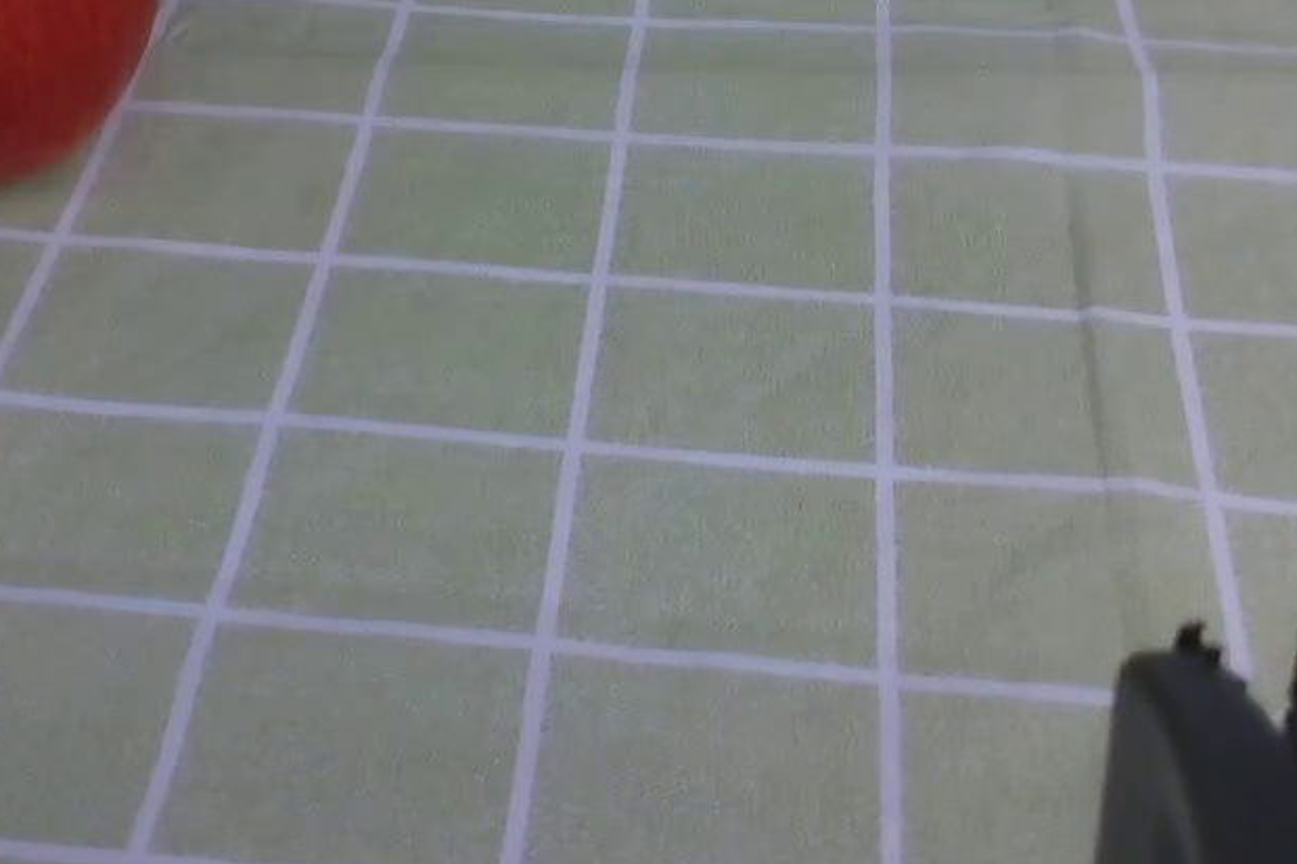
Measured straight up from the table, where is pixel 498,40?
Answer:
0.0 inches
